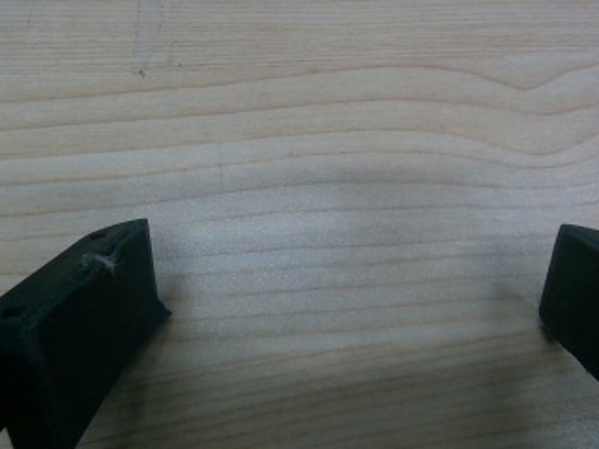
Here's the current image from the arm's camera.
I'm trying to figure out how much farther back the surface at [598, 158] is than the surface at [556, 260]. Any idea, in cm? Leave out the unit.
3.4
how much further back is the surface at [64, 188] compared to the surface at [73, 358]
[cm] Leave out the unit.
5.0
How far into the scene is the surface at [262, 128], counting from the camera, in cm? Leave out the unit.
12.0
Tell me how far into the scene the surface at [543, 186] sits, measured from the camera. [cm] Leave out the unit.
11.0
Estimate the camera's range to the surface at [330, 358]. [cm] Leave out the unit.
9.2
